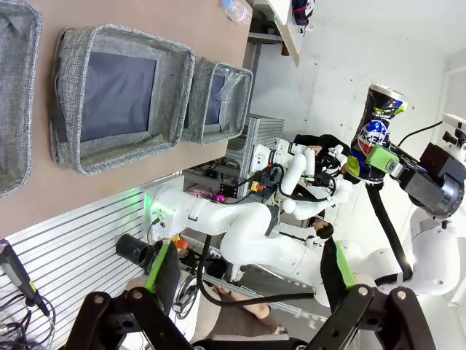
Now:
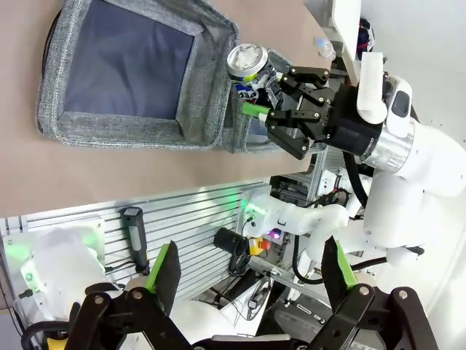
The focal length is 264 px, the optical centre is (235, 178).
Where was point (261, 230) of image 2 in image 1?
[171, 231]
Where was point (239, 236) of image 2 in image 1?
[143, 243]
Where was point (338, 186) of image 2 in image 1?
[273, 161]
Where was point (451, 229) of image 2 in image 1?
[400, 196]
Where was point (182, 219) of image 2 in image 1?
[67, 238]
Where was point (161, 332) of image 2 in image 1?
on the gripper
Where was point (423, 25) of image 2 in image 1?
out of view
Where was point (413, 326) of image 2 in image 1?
on the gripper
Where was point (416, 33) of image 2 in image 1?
out of view
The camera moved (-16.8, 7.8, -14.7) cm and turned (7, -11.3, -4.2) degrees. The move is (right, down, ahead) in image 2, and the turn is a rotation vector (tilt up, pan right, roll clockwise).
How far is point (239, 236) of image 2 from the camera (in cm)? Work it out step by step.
Same point in image 1: (143, 243)
Lens distortion: too large to triangulate
Depth by eye ≈ 95.1 cm
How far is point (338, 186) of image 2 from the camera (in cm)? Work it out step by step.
Same point in image 1: (273, 161)
Lens distortion: too large to triangulate
Depth by eye ≈ 200.1 cm
